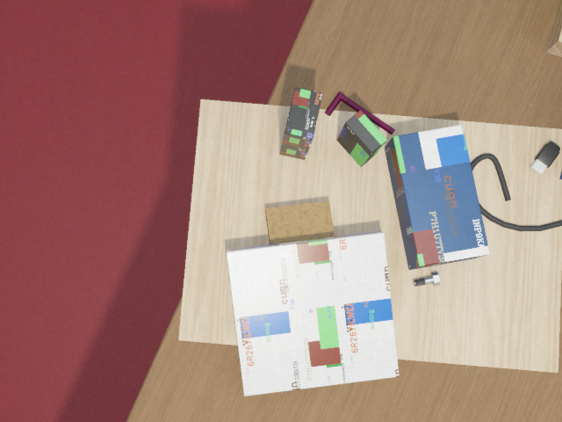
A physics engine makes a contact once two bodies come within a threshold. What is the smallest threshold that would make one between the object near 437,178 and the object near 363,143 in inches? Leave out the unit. 0.4
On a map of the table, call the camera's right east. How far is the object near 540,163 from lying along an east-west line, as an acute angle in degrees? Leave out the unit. 53
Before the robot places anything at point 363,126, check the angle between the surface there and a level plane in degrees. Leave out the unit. 0
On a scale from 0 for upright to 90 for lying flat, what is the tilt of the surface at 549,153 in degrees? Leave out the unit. 90
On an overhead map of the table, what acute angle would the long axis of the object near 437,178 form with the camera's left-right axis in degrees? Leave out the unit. 80
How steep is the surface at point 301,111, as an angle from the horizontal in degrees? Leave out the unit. 0
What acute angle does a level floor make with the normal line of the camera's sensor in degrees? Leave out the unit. 82
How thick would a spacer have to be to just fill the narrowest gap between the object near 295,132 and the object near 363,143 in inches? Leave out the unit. 1.1
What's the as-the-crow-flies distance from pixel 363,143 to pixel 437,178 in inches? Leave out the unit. 3.4
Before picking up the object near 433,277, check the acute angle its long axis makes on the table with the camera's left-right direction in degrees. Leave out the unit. 12
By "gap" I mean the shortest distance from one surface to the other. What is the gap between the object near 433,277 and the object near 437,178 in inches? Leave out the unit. 0.3
